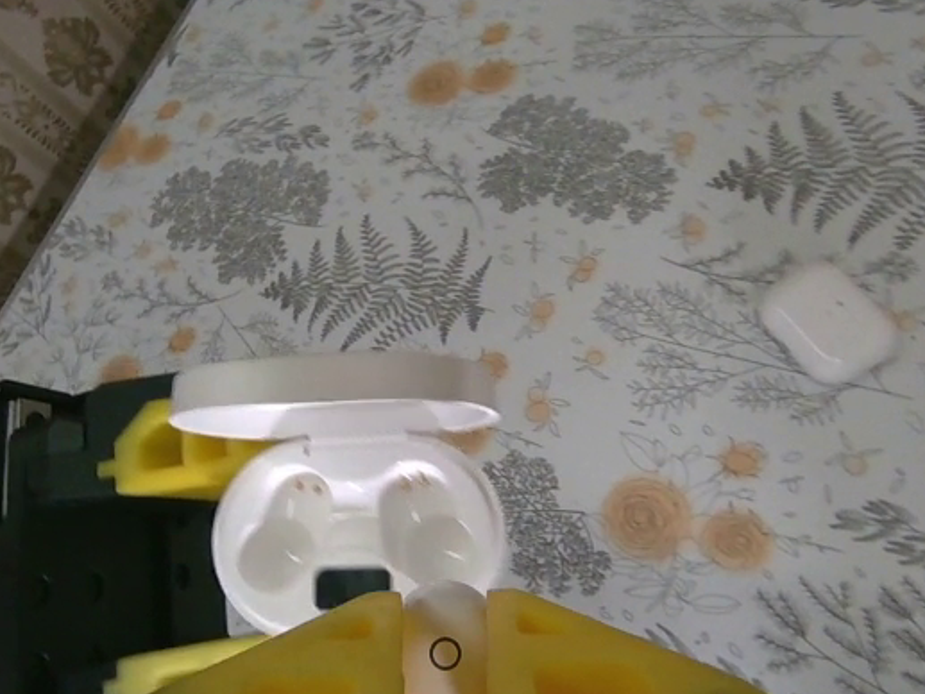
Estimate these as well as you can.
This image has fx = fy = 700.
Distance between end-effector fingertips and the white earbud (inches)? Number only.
0.2
